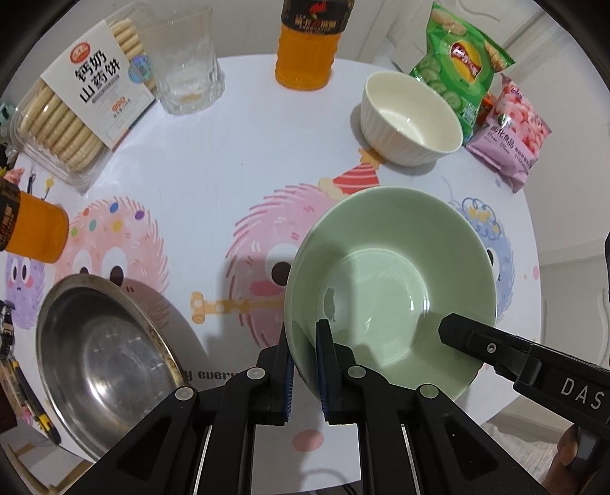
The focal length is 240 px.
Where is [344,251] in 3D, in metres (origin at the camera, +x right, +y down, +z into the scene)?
(0.023, -0.010, 0.142)

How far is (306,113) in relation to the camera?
214 millimetres

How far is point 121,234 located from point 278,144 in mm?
175

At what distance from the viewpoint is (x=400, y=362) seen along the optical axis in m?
0.146

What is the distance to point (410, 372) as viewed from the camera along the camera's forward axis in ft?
0.442

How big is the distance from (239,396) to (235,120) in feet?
0.798

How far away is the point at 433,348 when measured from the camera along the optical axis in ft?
0.445

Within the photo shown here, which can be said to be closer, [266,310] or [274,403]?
[274,403]

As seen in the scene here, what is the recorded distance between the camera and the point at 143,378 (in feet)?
0.517

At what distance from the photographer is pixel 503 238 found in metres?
0.241

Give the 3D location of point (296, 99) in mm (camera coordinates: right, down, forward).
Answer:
(-12, -189, 215)

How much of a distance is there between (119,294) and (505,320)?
1.347ft

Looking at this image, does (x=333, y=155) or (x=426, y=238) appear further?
(x=333, y=155)

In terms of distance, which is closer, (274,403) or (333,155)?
(274,403)

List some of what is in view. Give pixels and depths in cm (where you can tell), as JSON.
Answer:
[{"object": "snack bags", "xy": [480, 95]}, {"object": "green bowl", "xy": [389, 289], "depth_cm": 14.9}, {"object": "steel bowl", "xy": [103, 354]}, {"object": "cartoon-printed table", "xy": [236, 152], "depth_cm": 19.7}, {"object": "biscuit box", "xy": [84, 107]}, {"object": "white bowl", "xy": [410, 118], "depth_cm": 22.4}]

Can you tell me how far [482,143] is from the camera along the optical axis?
0.741 feet

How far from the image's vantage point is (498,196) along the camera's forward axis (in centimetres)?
25.0

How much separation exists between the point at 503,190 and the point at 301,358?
0.380 meters
